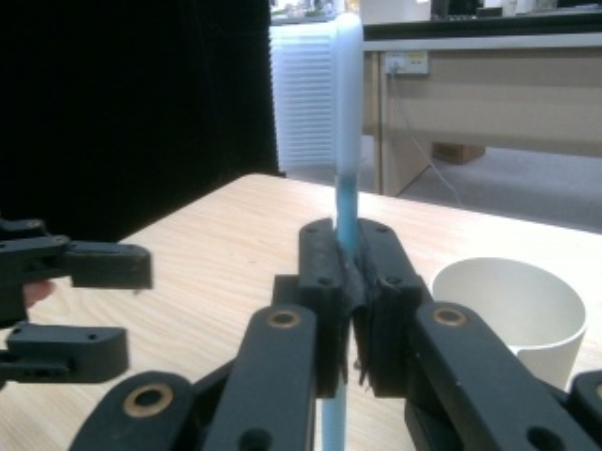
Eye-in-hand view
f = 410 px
How far do you reckon the point at x=589, y=186 is from the blue toothbrush seen at x=347, y=141? Round it.
Answer:
Close to 223 cm.
The point at x=516, y=211 and the blue toothbrush seen at x=347, y=141: which one is nearer to the camera?
Answer:
The blue toothbrush seen at x=347, y=141, I think.
What's the extra depth of the point at x=439, y=196 beyond the point at x=411, y=378? Round it.
Answer:
188 cm.
Is the point at x=4, y=51 farther from the camera than the point at x=589, y=186, or is it the other way around?
Answer:
I think the point at x=589, y=186.
